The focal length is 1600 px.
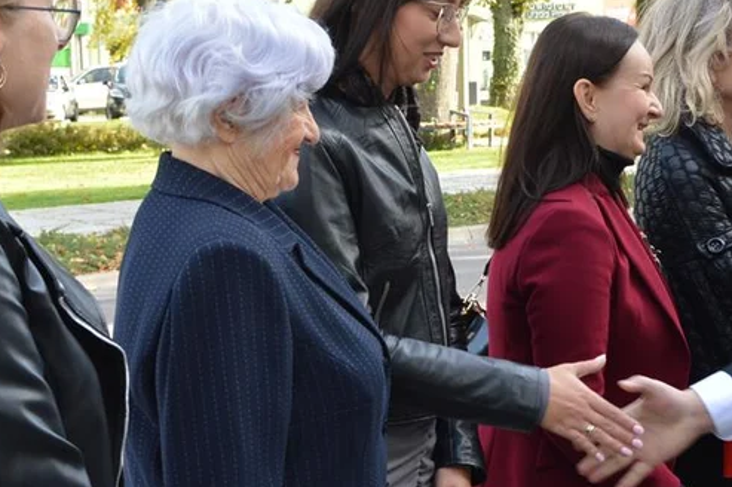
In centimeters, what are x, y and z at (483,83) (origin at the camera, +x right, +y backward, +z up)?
(512, -6974, 696)

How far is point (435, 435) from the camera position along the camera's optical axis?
345 centimetres

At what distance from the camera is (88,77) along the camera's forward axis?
5571cm

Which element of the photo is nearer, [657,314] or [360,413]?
[360,413]

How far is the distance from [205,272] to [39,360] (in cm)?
45

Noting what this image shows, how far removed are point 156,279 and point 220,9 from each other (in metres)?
0.48

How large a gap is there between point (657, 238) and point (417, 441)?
883mm

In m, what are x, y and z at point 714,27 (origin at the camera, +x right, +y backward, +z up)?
(0.87, -3.99, 0.54)

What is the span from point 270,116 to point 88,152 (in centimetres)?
3245

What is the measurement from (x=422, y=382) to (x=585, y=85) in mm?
908

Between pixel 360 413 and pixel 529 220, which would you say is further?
pixel 529 220

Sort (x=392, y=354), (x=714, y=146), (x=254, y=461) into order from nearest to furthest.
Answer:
1. (x=254, y=461)
2. (x=392, y=354)
3. (x=714, y=146)

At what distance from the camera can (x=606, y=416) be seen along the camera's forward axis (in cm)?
325

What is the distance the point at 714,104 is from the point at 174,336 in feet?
6.41

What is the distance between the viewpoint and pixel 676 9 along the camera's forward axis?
4110mm

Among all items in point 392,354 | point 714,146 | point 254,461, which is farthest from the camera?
point 714,146

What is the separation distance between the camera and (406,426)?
133 inches

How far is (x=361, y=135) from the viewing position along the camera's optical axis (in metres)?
3.30

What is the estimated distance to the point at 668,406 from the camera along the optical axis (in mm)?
3411

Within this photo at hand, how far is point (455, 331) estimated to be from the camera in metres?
3.90

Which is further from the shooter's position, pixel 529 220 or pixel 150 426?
pixel 529 220

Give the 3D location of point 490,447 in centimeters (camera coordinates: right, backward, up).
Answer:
(29, -372, -47)

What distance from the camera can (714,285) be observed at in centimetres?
382
